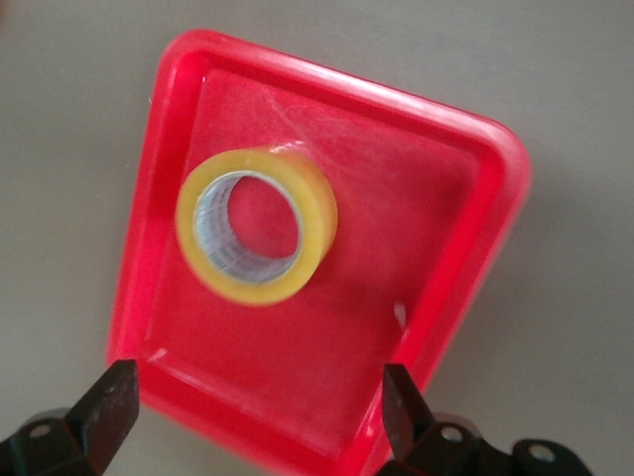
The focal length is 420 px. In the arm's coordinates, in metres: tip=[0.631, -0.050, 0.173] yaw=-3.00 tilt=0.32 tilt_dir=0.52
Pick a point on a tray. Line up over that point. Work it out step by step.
Tray: pixel (462, 231)
Where the gripper would land: (341, 245)
Offset right in the image ≈ 0.087 m
Offset up in the image ≈ 0.019 m
Image right, in the arm's axes = (cos(yaw), sin(yaw)) = (cos(-3.00), sin(-3.00)) = (-0.990, -0.141)
Image up, in the arm's axes = (-sin(yaw), cos(yaw)) = (0.141, -0.990)
Move = offset right × image right + offset up × image up = 0.087 × (-0.990, -0.141) + 0.019 × (0.141, -0.990) = (-0.083, -0.031) m
Target = tip + move = (0.631, -0.050) + (-0.083, -0.031) = (0.548, -0.081) m
Distance to move = √((-0.083)² + (-0.031)²) = 0.089 m
Lined up before the move (within 0.02 m)? 0.089 ≥ 0.02, so no
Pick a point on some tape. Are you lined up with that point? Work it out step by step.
Tape: pixel (258, 225)
Where the gripper would land: (341, 245)
Offset right in the image ≈ -0.070 m
Offset up in the image ≈ 0.012 m
Image right, in the arm's axes = (cos(yaw), sin(yaw)) = (cos(-3.00), sin(-3.00)) = (-0.990, -0.141)
Image up, in the arm's axes = (-sin(yaw), cos(yaw)) = (0.141, -0.990)
Move = offset right × image right + offset up × image up = -0.070 × (-0.990, -0.141) + 0.012 × (0.141, -0.990) = (0.071, -0.002) m
Target = tip + move = (0.631, -0.050) + (0.071, -0.002) = (0.702, -0.052) m
Distance to move = √(0.071² + (-0.002)²) = 0.071 m
Lined up (within 0.02 m)? 0.071 ≥ 0.02, so no
